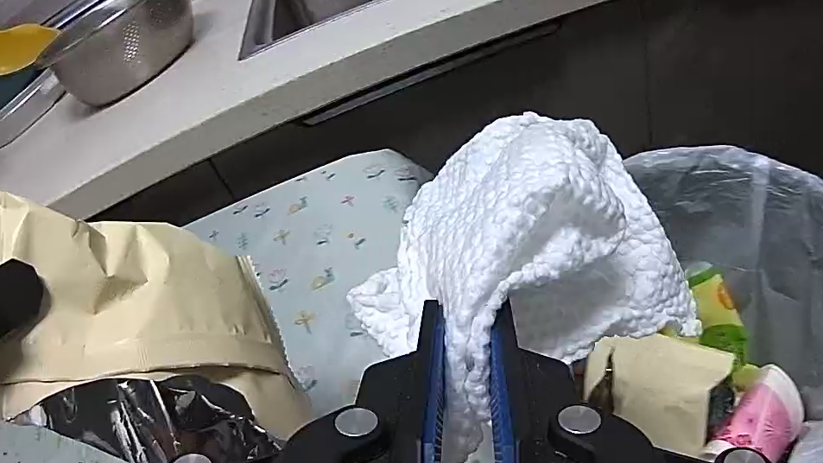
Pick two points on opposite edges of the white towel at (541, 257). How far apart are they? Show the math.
Physical span: about 7.6 cm
Edge pixels: (383, 347), (645, 200)
Span in the image = sqrt((645 - 383)^2 + (347 - 200)^2) = 300 px
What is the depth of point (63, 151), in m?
0.56
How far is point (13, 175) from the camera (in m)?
0.58
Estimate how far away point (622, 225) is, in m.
0.13
